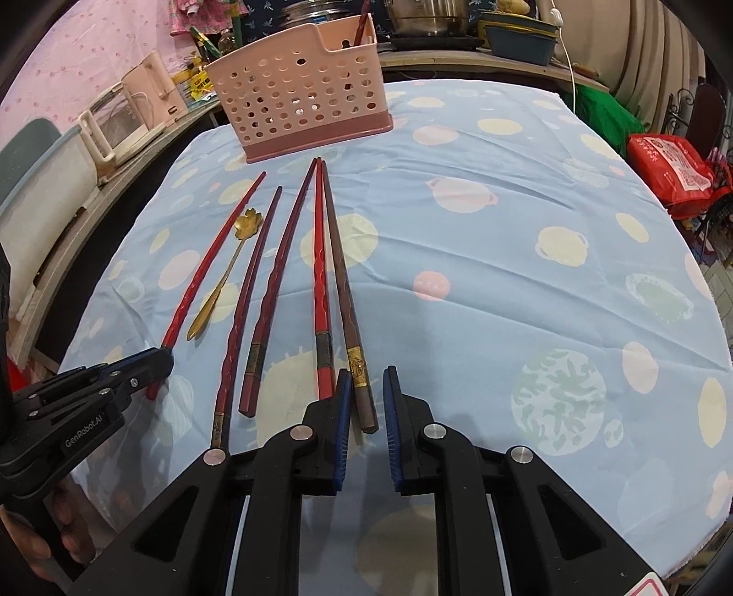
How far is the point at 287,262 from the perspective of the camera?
0.18 meters

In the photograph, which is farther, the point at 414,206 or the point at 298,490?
the point at 414,206

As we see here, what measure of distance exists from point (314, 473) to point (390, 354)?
0.08m

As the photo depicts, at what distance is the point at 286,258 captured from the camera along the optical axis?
0.602 feet

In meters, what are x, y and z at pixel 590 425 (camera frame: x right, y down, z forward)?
(0.102, 0.054, 0.093)

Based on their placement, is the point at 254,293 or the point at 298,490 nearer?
the point at 298,490

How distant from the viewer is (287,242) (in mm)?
191

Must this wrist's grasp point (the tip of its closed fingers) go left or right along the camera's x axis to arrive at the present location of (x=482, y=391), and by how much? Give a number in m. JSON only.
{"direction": "right", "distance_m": 0.049}

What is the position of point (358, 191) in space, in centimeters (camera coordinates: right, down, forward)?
(-0.8, -9.1, 21.0)

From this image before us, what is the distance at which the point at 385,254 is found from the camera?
0.553ft

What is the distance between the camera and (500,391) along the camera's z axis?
0.372 ft

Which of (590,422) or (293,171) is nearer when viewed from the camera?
(590,422)

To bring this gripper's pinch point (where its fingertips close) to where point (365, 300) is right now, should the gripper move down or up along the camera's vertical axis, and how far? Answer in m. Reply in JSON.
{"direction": "up", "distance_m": 0.041}

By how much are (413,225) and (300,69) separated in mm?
212

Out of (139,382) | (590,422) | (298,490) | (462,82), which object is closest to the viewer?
(298,490)

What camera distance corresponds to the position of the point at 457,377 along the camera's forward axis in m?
0.12

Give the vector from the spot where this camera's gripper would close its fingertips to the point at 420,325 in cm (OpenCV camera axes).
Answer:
(2.4, -2.8, 1.0)

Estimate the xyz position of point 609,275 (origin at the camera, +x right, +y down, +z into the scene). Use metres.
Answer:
(0.150, -0.020, 0.129)

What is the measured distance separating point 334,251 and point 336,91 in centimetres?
19.7

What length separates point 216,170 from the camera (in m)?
0.32

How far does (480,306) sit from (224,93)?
1.102ft

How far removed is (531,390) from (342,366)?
91mm

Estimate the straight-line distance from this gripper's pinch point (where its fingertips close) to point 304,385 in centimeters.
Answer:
3.3

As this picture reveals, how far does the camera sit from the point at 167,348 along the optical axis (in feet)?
0.53

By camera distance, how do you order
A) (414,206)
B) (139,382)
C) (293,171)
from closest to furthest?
(139,382), (414,206), (293,171)

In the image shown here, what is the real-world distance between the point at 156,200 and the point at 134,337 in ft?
0.96

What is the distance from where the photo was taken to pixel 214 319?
169 mm
